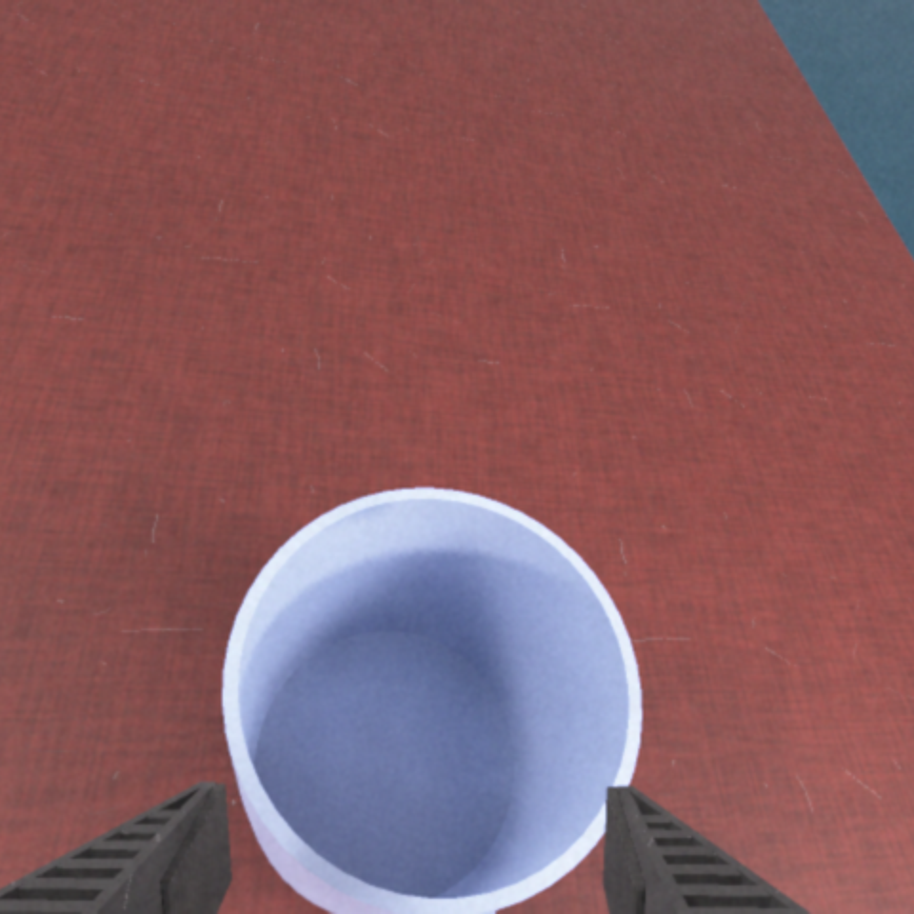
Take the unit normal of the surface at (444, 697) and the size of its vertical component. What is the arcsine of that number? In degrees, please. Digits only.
90

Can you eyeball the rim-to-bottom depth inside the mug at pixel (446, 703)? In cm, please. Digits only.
9

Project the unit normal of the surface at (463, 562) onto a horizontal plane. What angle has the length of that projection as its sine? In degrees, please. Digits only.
89

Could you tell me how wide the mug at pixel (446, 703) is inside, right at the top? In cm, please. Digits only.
9

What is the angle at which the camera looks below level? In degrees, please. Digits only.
54

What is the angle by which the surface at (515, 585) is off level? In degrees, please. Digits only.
89

